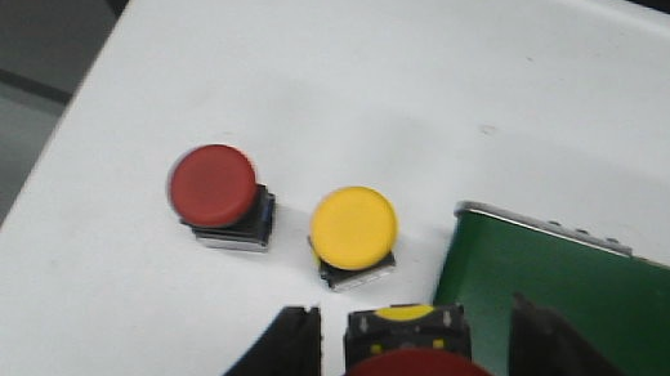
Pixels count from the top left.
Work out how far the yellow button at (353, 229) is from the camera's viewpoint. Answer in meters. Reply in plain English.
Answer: In camera coordinates, the yellow button at (353, 229) has a depth of 0.275 meters.
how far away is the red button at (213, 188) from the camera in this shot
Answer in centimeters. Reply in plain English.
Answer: Along the camera's viewing axis, the red button at (213, 188) is 27.5 centimeters out.
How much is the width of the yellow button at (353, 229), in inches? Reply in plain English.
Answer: To fit around the yellow button at (353, 229), the fingers should spread 1.5 inches.
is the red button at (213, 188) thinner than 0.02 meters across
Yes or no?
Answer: no
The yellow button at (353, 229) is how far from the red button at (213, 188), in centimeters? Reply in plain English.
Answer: The straight-line distance between the red button at (213, 188) and the yellow button at (353, 229) is 6.4 centimeters.
